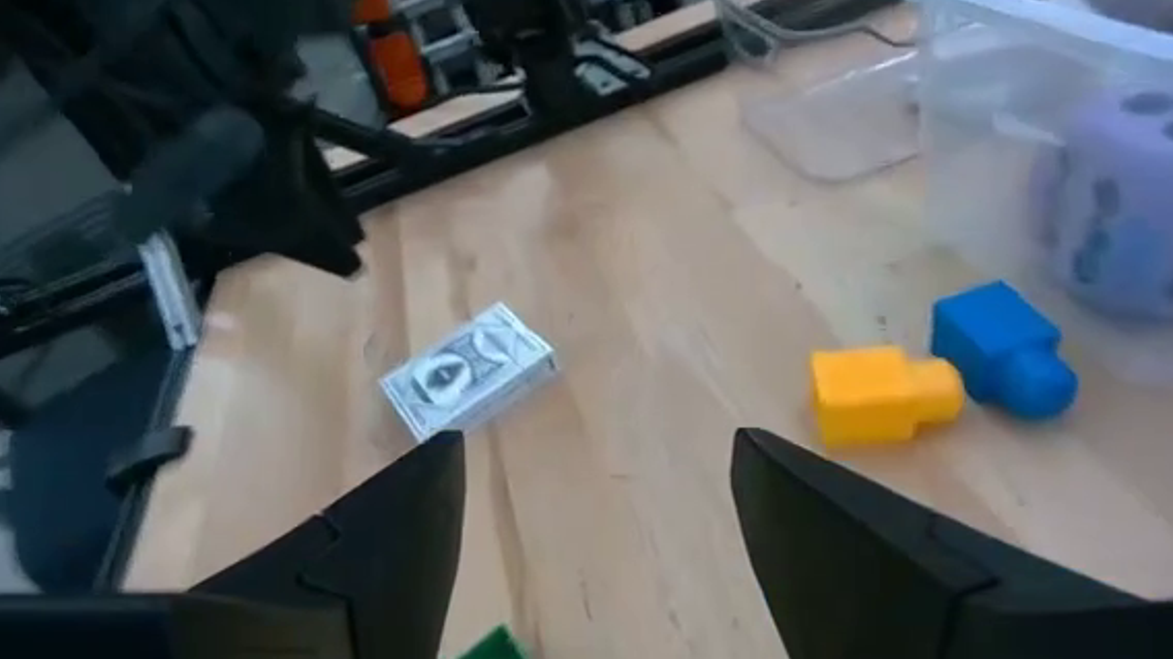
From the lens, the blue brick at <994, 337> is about 27.9 cm away.
